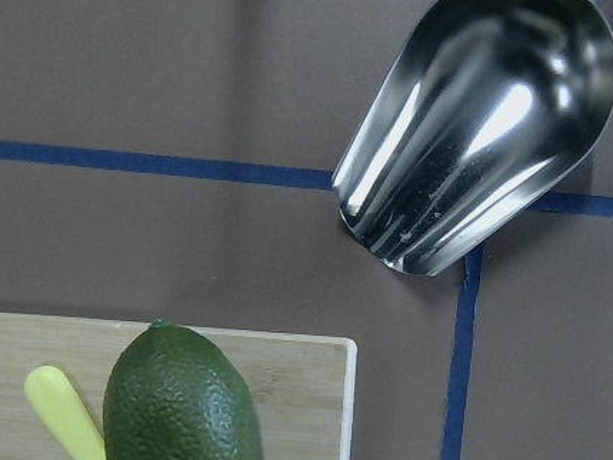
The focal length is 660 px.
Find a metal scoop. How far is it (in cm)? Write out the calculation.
Position in the image: (495, 100)
Endpoints: (398, 55), (575, 163)
Span in the image = √((575 − 398)² + (163 − 55)²) = 207 px
Physical span ≈ 9.5 cm
Depth = focal length × physical span ÷ span in the image = 660 × 9.5 ÷ 207 = 30.3 cm
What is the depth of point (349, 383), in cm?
33.1
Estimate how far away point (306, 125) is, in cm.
34.4
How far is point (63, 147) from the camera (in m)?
0.35
